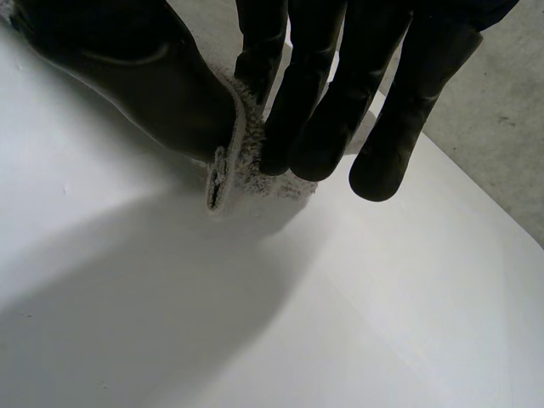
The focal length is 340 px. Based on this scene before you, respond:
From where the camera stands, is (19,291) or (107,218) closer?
(19,291)

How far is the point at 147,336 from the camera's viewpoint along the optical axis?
0.132 meters

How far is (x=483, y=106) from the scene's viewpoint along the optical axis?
589 mm

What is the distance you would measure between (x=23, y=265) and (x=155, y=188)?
0.227 feet

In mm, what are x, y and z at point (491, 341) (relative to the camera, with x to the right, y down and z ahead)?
(190, 119, 282)

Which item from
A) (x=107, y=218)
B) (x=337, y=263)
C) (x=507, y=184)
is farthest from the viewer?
(x=507, y=184)

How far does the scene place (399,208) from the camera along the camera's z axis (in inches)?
13.31

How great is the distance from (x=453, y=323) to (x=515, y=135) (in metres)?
0.474

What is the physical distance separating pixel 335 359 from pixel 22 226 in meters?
0.157

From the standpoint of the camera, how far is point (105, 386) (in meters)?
0.115

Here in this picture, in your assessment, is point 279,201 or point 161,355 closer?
point 161,355

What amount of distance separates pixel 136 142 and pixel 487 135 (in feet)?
2.062

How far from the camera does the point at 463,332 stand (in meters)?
0.263

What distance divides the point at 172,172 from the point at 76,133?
0.052 meters

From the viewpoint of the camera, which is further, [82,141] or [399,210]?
[399,210]

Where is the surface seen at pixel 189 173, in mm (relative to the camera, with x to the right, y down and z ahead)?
(-47, -16, 198)

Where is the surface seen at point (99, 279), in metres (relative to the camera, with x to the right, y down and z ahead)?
(-0.068, 0.032, 0.135)

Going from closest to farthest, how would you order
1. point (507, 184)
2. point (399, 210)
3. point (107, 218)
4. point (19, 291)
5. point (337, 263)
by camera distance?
point (19, 291)
point (107, 218)
point (337, 263)
point (399, 210)
point (507, 184)

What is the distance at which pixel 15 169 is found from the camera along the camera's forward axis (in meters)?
0.143

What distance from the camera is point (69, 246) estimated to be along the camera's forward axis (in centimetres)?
13.5

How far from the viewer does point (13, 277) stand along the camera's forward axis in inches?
4.71

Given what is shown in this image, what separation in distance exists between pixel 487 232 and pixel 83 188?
0.500 metres

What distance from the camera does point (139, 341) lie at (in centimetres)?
12.9
